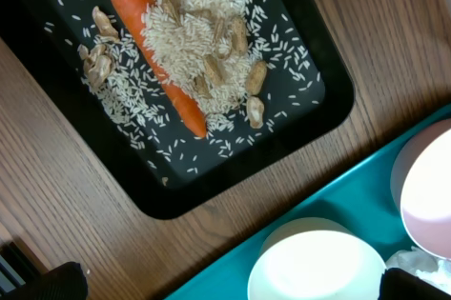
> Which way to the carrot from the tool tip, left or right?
Left.
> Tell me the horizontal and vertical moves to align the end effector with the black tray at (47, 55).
Left 145 mm; up 47 mm.
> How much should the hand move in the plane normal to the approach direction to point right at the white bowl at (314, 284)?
Right 81 mm; down 167 mm.
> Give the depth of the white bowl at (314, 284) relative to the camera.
Approximately 310 mm.
